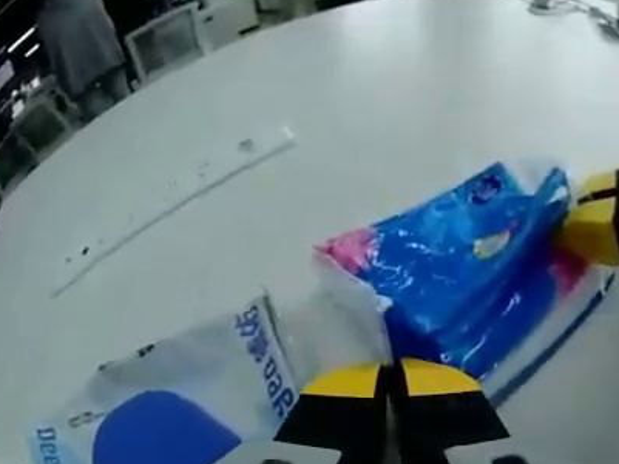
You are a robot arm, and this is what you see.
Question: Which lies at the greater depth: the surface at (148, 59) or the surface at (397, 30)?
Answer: the surface at (148, 59)

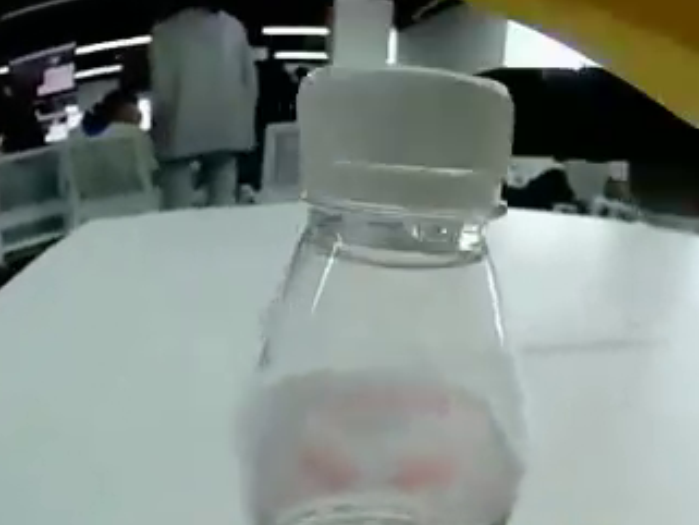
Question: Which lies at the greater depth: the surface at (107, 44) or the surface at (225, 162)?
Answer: the surface at (107, 44)

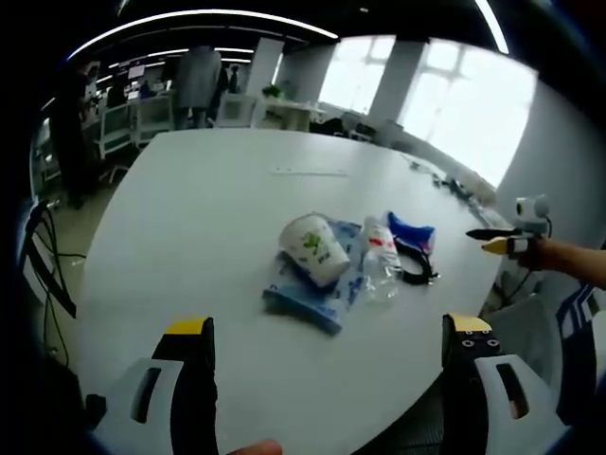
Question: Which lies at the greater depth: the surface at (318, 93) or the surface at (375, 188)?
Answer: the surface at (318, 93)

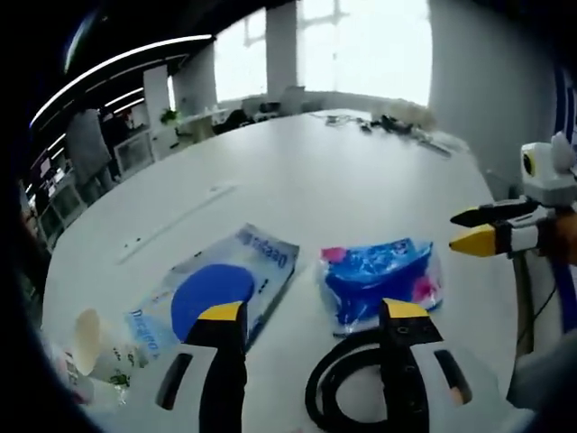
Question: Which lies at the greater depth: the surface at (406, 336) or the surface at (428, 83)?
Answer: the surface at (428, 83)

